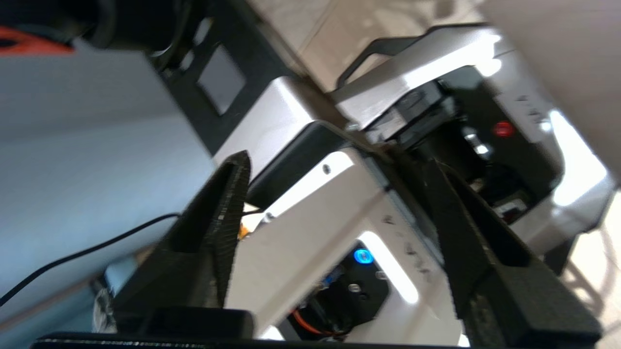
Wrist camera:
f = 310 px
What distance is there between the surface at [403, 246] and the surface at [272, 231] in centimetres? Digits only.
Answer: 11.7
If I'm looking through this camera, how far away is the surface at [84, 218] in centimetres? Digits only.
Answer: 105.0
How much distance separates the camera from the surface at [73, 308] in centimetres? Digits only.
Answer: 156.7
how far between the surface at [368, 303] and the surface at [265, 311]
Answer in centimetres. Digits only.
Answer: 19.6
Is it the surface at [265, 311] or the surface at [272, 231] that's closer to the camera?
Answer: surface at [265, 311]
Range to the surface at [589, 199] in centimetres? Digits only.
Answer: 53.1
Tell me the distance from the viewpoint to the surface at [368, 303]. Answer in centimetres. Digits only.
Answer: 30.8
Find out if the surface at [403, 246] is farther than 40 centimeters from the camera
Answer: no
